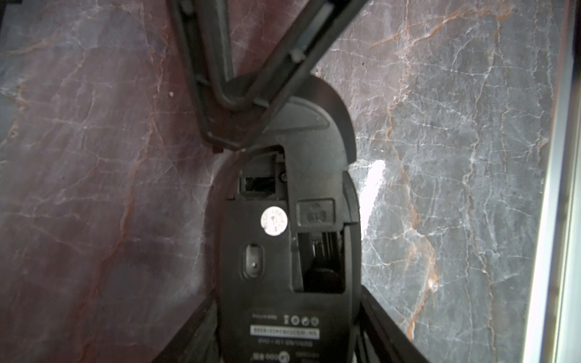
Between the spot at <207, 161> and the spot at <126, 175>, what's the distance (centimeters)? 4.0 cm.
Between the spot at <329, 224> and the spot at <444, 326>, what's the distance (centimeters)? 9.3 cm.
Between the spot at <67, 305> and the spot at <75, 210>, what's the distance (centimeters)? 4.1 cm.
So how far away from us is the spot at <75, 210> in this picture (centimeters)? 9.9 cm.
